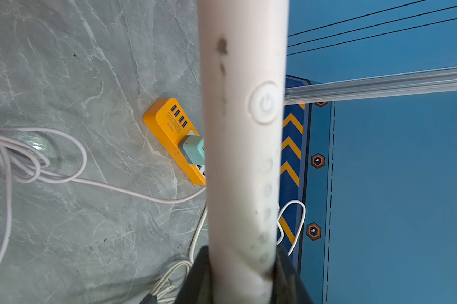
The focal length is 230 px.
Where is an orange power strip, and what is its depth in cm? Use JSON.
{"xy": [169, 123], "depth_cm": 35.1}
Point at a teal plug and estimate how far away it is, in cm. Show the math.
Pixel: (192, 145)
Edge pixels: (191, 134), (192, 164)
Size in pixels = sqrt((192 - 191)^2 + (164 - 134)^2) = 30 px
Actual size ≈ 4.4 cm
Distance = focal length * actual size / size in pixels = 230 * 4.4 / 30 = 33.7 cm
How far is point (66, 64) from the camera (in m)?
0.270
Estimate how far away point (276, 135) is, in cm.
6.6
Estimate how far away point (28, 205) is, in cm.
24.0
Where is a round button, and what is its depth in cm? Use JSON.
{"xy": [266, 97], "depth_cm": 6.0}
